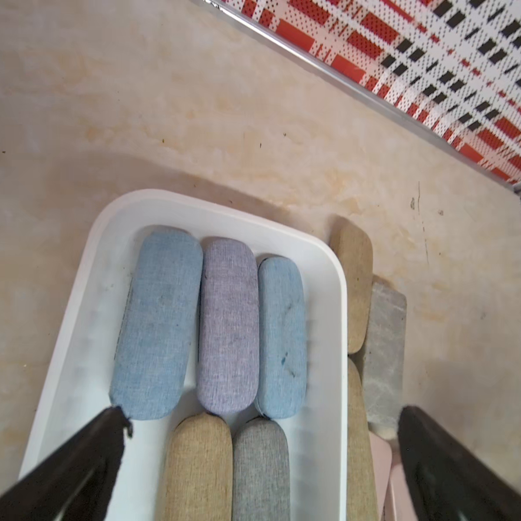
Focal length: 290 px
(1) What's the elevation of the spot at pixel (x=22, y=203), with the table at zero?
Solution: 0mm
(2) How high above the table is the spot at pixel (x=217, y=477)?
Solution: 41mm
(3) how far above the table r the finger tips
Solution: 220mm
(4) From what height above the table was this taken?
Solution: 314mm
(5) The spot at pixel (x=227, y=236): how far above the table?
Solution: 37mm
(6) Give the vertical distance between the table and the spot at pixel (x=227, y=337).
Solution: 42mm
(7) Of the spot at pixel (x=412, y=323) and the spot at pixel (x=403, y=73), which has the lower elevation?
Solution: the spot at pixel (x=412, y=323)
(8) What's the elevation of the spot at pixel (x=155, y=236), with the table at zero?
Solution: 34mm
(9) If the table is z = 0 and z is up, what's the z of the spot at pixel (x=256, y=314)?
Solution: 37mm
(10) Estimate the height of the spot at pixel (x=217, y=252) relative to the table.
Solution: 36mm
